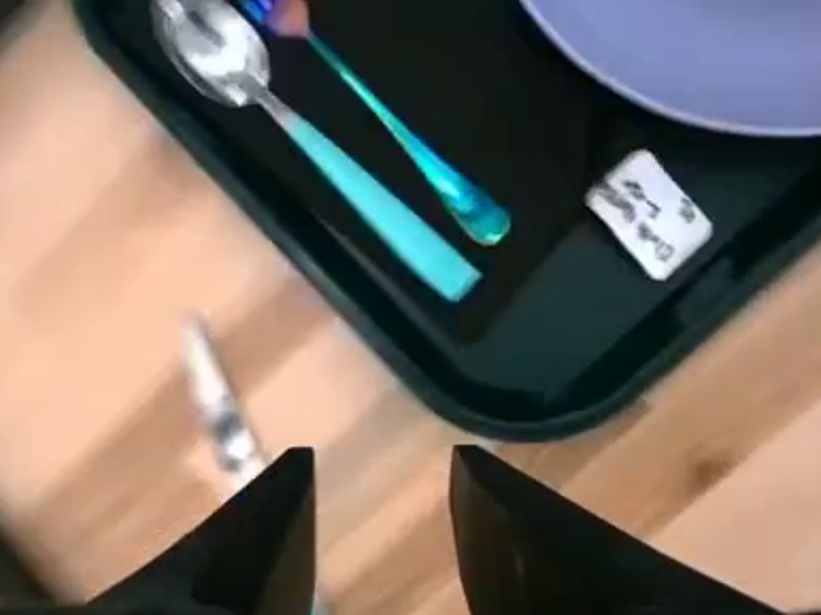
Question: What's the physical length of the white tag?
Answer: around 5.4 centimeters

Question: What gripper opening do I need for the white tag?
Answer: around 3.5 centimeters

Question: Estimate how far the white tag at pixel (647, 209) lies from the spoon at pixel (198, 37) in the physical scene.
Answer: around 22.9 centimeters

